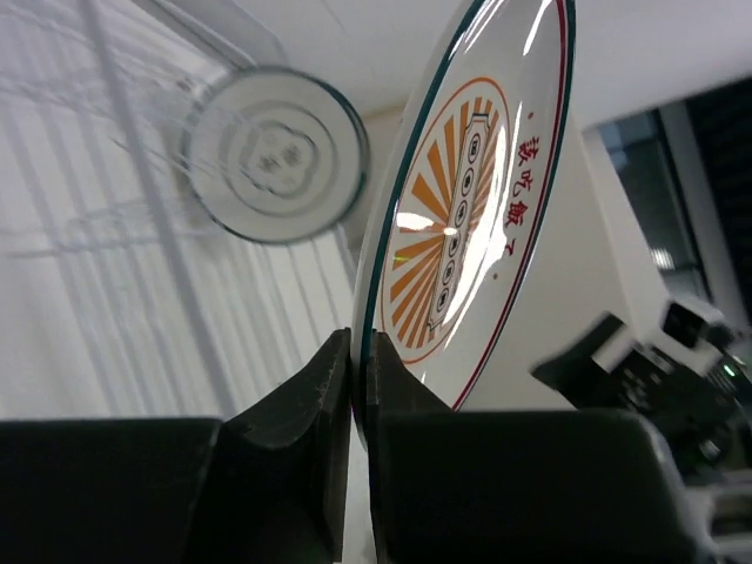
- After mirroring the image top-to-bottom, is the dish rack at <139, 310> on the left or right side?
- Left
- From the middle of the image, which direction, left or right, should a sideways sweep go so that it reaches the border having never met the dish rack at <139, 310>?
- Right
